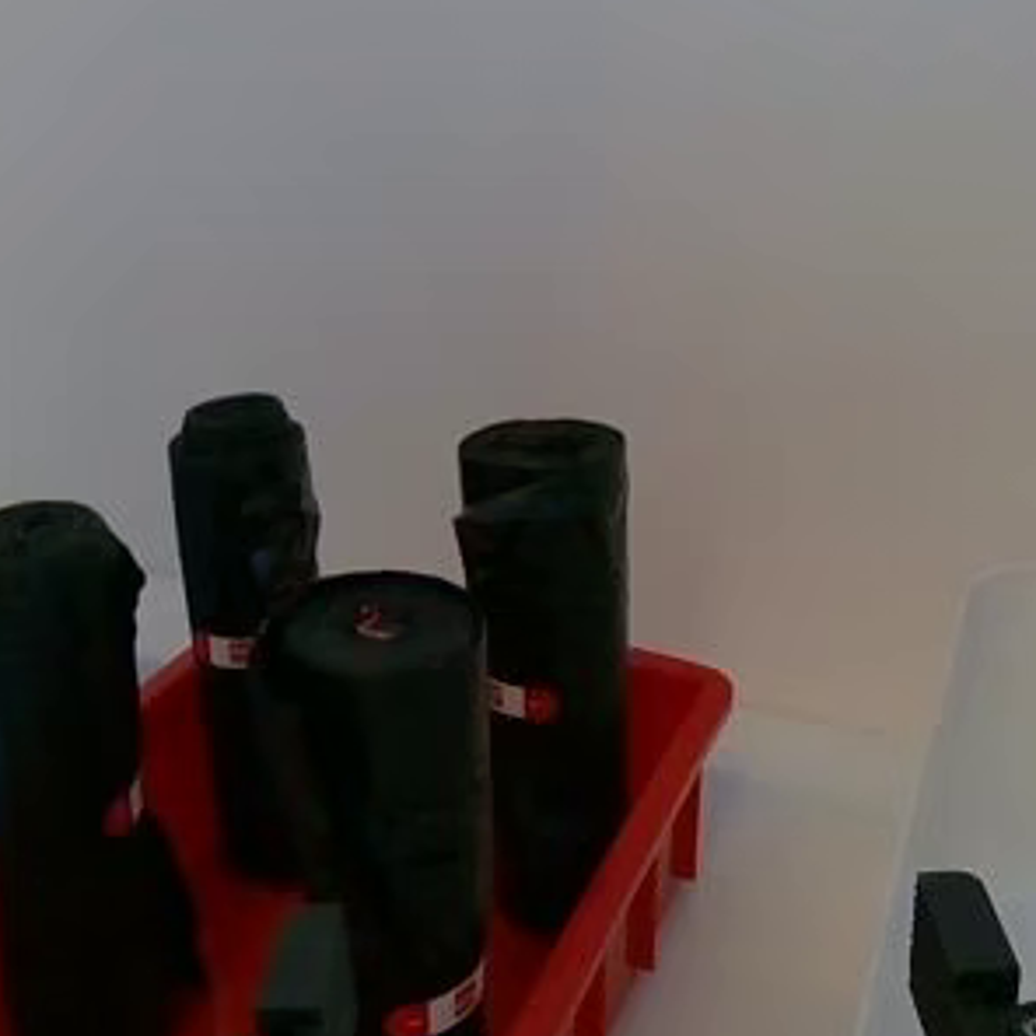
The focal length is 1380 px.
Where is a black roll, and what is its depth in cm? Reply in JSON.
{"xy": [547, 481], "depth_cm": 37.1}
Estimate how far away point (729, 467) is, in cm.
53.2
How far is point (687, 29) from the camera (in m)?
0.476
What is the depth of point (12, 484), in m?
0.672
